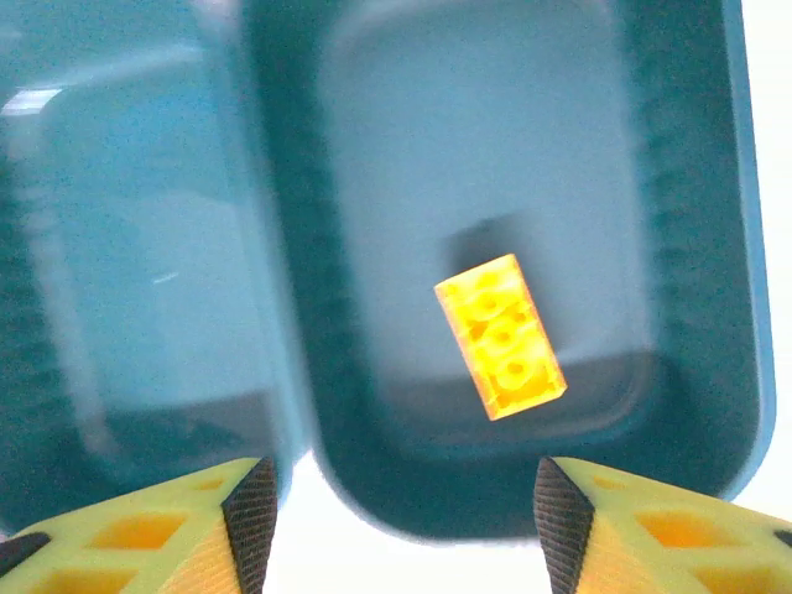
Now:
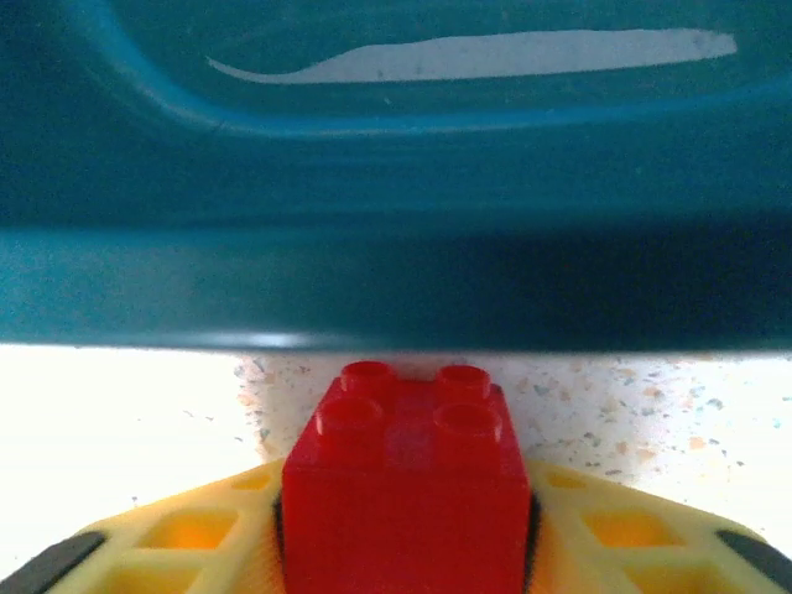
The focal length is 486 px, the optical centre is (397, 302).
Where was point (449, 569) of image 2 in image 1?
out of view
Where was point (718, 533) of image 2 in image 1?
on the gripper
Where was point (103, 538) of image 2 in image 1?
on the gripper
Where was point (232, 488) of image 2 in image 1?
on the gripper
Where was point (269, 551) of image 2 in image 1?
on the gripper
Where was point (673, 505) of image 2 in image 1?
on the gripper
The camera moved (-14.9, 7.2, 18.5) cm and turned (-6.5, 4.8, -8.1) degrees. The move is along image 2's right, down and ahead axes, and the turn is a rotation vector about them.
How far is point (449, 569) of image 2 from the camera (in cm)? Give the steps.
Same point in image 1: out of view, so can't triangulate
Estimated depth ≈ 6.4 cm
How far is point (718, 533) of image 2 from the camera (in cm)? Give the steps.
Same point in image 1: it moves with the camera, so can't triangulate
Estimated depth ≈ 6.1 cm
